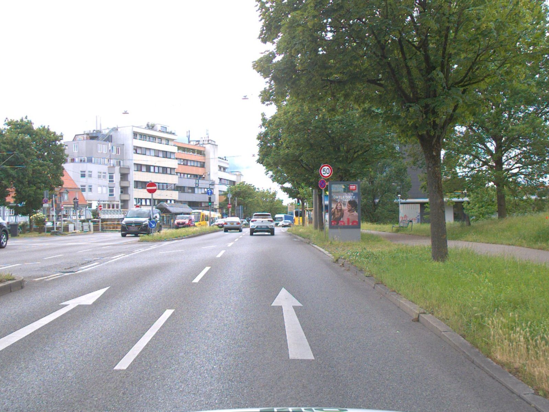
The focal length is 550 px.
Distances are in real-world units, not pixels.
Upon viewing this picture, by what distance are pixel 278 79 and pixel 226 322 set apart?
6623 mm

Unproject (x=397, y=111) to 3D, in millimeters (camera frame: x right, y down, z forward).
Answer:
(2971, -2174, 13374)

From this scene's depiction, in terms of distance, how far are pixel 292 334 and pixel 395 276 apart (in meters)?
4.25

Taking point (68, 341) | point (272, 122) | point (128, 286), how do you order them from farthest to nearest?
point (272, 122)
point (128, 286)
point (68, 341)

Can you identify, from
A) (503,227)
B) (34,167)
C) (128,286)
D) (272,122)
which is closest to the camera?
(128,286)

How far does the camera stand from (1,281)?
951cm

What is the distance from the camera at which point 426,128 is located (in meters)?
12.2

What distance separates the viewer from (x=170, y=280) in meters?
11.5

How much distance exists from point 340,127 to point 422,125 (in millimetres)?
14776

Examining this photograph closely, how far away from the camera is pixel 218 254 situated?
17951mm

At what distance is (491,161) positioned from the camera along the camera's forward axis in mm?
32063

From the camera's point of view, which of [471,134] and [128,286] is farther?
[471,134]

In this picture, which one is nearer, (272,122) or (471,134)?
(471,134)

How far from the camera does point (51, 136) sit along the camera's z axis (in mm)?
58035

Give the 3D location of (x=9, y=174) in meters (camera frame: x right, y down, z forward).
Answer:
(-23.95, -2.70, 50.00)

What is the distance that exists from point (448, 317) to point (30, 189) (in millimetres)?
54739

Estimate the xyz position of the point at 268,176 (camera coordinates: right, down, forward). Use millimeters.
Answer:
(-598, -2579, 51580)

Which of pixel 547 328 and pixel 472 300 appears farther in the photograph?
pixel 472 300

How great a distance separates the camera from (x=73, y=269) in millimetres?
13913

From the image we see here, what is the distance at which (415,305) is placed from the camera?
7.96 metres

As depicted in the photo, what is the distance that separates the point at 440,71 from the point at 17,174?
4786cm

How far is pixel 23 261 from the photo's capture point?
51.7 feet

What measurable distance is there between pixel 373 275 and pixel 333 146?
15.9 metres
